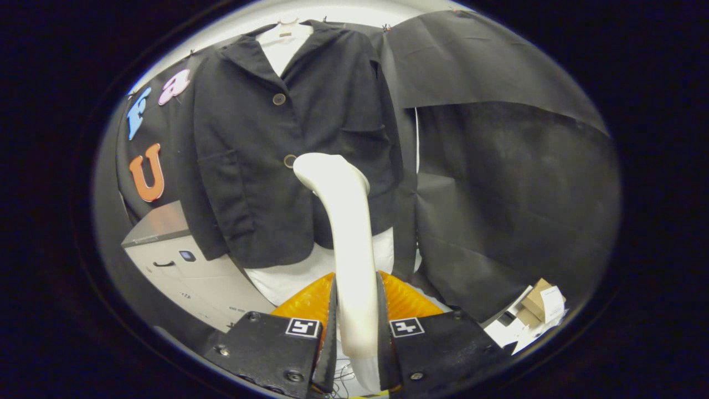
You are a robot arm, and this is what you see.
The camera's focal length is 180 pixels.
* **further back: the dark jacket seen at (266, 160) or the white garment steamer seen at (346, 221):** the dark jacket
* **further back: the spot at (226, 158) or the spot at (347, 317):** the spot at (226, 158)
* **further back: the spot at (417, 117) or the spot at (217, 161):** the spot at (417, 117)
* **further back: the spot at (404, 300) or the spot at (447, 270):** the spot at (447, 270)
